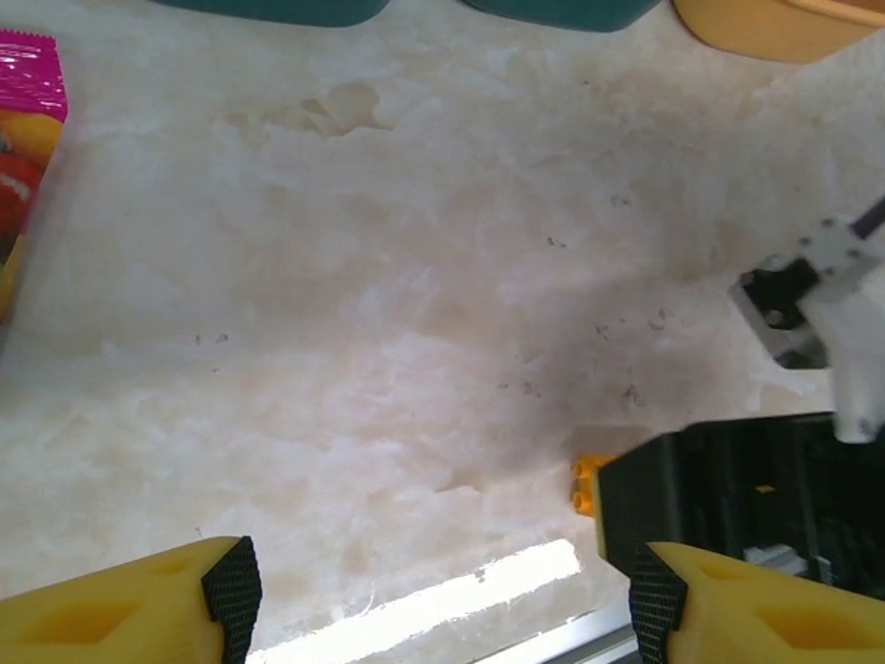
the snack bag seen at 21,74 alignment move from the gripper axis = 16 cm to the left / 7 cm up
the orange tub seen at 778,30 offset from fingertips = 20 cm to the right / 10 cm up / 34 cm forward
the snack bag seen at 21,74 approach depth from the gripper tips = 17 cm
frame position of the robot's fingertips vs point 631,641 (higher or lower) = higher
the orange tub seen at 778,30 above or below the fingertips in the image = above
